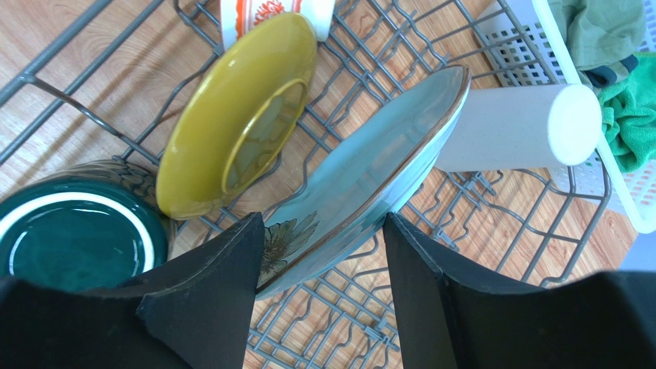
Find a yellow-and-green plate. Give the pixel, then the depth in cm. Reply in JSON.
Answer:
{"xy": [239, 116], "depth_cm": 16.6}

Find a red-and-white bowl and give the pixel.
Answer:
(257, 9)

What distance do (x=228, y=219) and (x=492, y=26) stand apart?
0.333 m

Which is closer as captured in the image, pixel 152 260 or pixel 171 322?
pixel 171 322

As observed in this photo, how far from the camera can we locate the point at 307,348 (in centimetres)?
32.3

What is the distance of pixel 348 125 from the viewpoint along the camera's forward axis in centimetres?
32.6

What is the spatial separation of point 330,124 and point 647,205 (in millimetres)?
407

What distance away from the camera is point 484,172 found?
0.408 metres

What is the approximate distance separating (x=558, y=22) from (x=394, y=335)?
0.392 m

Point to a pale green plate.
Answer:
(369, 177)

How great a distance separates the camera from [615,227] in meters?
0.549

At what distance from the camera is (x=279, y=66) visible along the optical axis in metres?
0.175

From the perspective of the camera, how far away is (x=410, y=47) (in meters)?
0.340

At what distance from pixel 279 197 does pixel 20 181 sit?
0.186 meters

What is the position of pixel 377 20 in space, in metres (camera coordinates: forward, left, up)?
(0.326, -0.053, 0.162)

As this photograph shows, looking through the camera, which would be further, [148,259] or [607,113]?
[607,113]

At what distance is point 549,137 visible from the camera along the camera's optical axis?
9.23 inches

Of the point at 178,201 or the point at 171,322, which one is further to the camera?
the point at 178,201

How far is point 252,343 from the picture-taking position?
30.2cm

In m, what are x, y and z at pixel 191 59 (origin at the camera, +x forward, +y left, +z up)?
(0.263, 0.106, 0.099)
